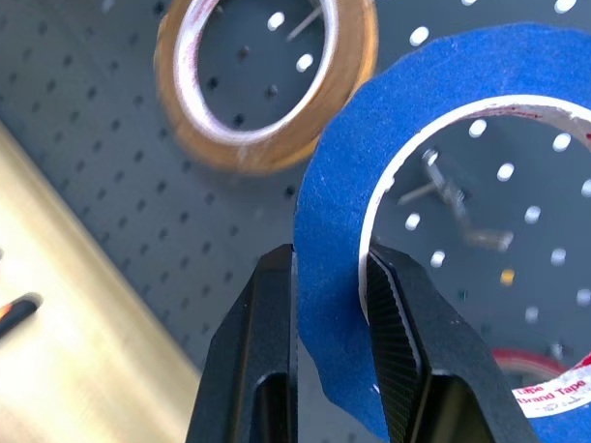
For this image, determine the depth of the spot at pixel (89, 281). (in centimeters) Round it.
Answer:
Around 28 cm
is the spot at pixel (22, 254) nearer to camera compared to the spot at pixel (263, 342)
Answer:
No
How far away from the viewer does the spot at pixel (181, 274) sit in centimeters? Round it.
Answer:
Around 26 cm
